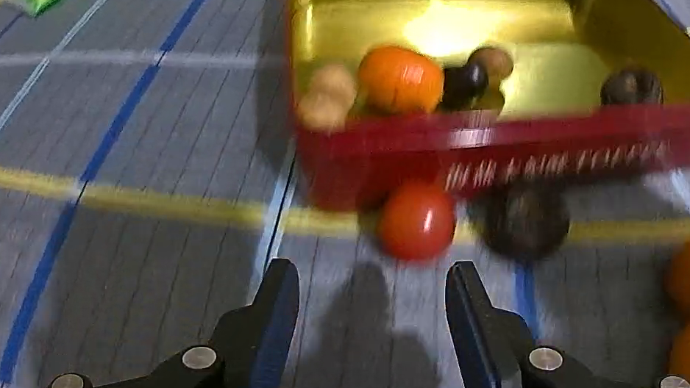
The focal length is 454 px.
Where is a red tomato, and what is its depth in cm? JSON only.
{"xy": [416, 220], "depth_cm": 16.2}
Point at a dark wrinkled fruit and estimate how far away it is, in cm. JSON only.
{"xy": [630, 87], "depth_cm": 22.6}
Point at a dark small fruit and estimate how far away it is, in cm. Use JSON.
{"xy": [464, 85], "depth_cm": 22.7}
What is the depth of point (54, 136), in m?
0.217
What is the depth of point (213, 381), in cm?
7.0
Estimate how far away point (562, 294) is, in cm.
16.7
